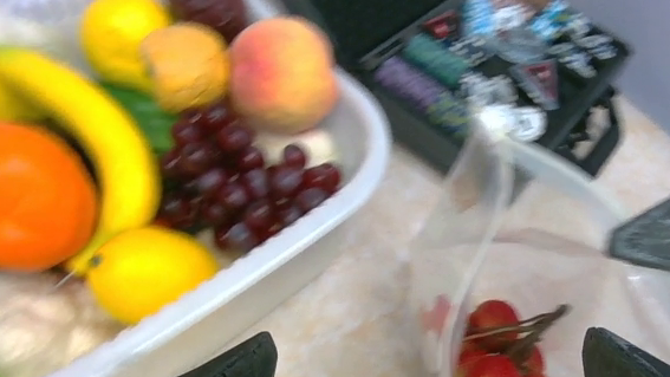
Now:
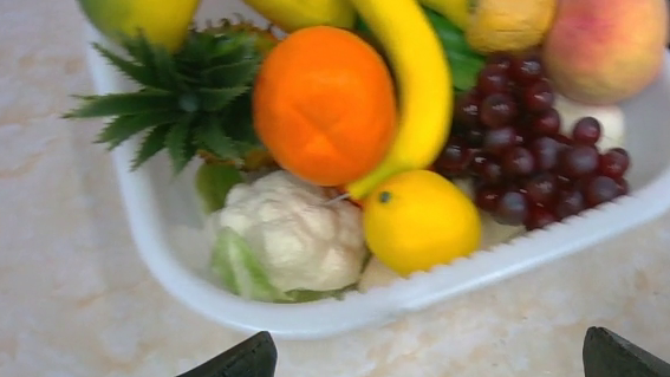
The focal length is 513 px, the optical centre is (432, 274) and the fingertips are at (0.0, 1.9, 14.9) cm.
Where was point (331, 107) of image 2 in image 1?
[5, 193]
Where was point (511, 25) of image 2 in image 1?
[187, 83]
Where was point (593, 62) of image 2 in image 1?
[269, 97]
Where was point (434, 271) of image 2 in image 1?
[160, 311]
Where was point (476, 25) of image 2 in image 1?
[158, 90]
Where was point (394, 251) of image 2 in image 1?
[121, 307]
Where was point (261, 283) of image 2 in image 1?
out of view
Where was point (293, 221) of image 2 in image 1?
[18, 315]
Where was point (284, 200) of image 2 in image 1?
[4, 298]
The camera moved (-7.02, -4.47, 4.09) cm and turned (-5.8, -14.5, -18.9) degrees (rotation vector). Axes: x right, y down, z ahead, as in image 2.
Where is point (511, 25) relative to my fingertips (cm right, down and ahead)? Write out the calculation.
Match in image 1: (187, 83)
Lens distortion: small
Without the rotation = (187, 83) rotated by (5.8, 14.5, 18.9) degrees = (402, -11)
Shift in x = 402 − 511 = -109 px
Pixels from centre = 402 − 432 = -30 px
Depth = (focal length × move right − pixels from centre × move ahead) / shift = (513 × (-7.02) − (-30) × 4.09) / (-109) = (-3601.26 − (-122.7)) / (-109) = -3478.56 / (-109) = 31.9 cm
Right of the camera = (x − centre x) × depth / focal length = (511 − 432) × 31.9 / 513 = 4.9 cm
Down from the camera = (y − centre y) × depth / focal length = (25 − 274) × 31.9 / 513 = -15.5 cm
Offset = (right, down, depth) − fingertips = (4.9, -15.5, 31.9) − (0.0, 1.9, 14.9) = (4.9, -17.4, 17.0) cm
Between the fingers? no
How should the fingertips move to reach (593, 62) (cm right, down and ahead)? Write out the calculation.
Match in image 1: (269, 97)
Lens distortion: small
Without the rotation = (269, 97) rotated by (5.8, 14.5, 18.9) degrees = (472, 21)
Shift in x = 472 − 593 = -121 px
Pixels from centre = 472 − 432 = 40 px
Depth = (focal length × move right − pixels from centre × move ahead) / shift = (513 × (-7.02) − 40 × 4.09) / (-121) = (-3601.26 − 163.6) / (-121) = -3764.86 / (-121) = 31.1 cm
Right of the camera ≈ 9.9 cm
Down from the camera ≈ -13.0 cm
Offset = (right, down, depth) − fingertips = (9.9, -13.0, 31.1) − (0.0, 1.9, 14.9) = (9.9, -14.9, 16.2) cm
Between the fingers? no
